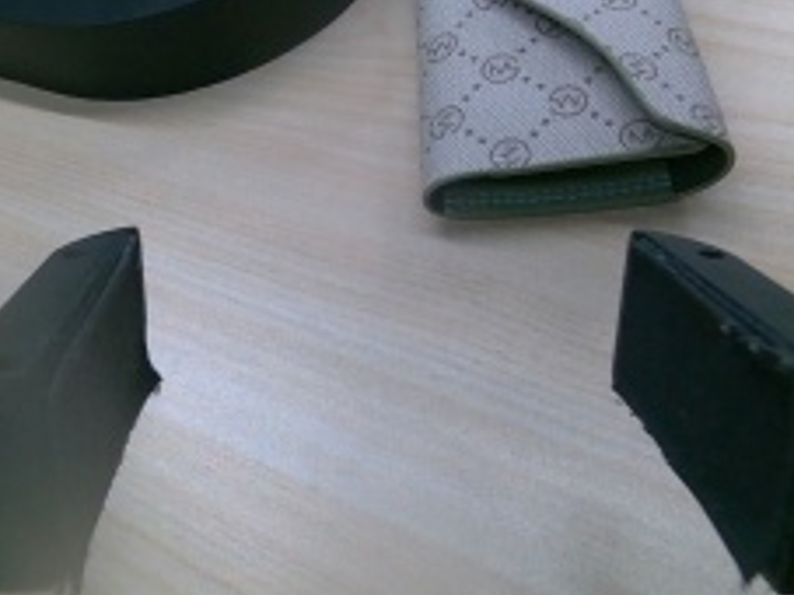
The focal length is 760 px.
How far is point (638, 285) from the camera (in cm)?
9.5
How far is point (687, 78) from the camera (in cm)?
16.0
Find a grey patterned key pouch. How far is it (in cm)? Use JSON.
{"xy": [575, 124], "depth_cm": 16.5}
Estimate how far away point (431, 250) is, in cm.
17.7
